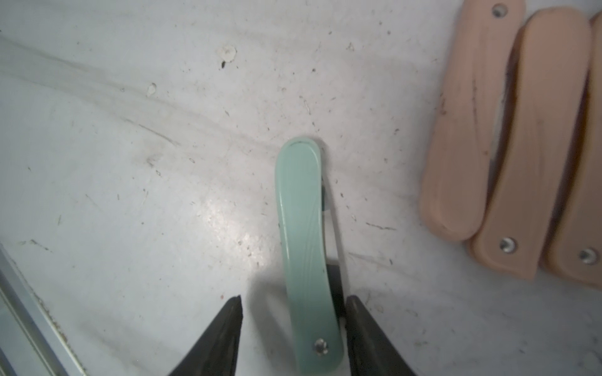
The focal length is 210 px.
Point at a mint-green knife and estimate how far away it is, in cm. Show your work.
Position in the image: (316, 334)
Endpoints: (283, 258), (324, 253)
Apparent size = sqrt((324 - 283)^2 + (258 - 253)^2) = 41 px
True size ≈ 1.8 cm
Depth = focal length * true size / apparent size = 210 * 1.8 / 41 = 9.2 cm
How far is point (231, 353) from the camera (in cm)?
8.2
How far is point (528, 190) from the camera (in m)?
0.079
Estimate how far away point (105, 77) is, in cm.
13.0
